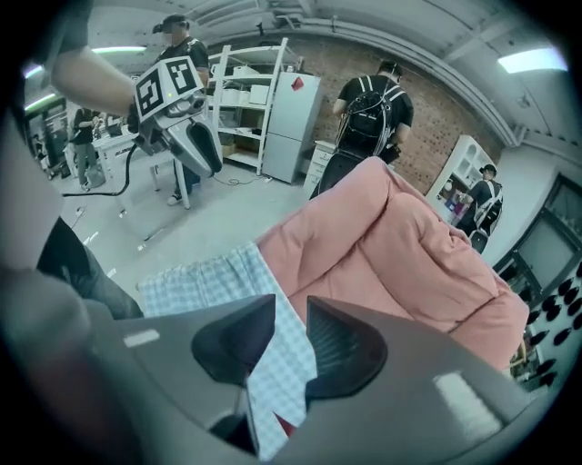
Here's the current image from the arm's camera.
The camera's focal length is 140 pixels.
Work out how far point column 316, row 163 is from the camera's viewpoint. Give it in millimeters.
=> Looks like 1723 mm.
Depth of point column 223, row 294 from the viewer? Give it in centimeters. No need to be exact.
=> The depth is 24 cm.
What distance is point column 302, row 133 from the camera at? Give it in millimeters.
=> That's 1507 mm.
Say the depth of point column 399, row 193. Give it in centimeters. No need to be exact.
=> Approximately 30 cm.
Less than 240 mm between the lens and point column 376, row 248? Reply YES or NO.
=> NO.
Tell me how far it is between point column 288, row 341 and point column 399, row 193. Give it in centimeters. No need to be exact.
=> My estimate is 42 cm.
